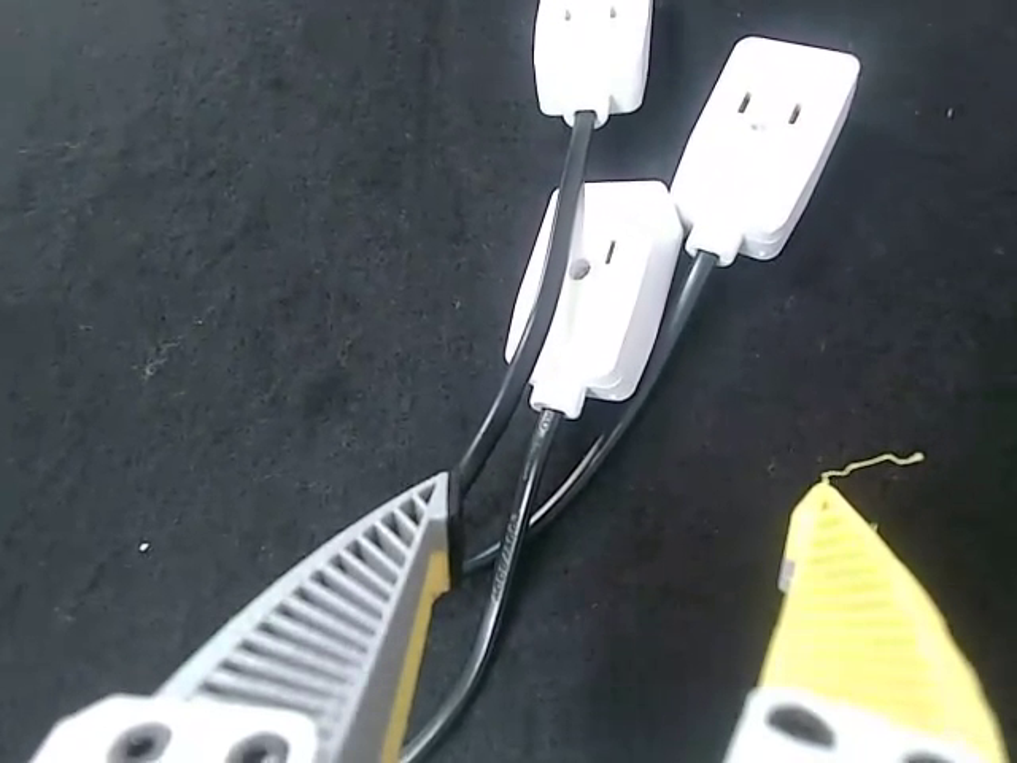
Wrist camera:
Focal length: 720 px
- the white plug near column 771, row 120 span: 5.4 cm
- the white plug near column 771, row 120 real width: 3.0 cm
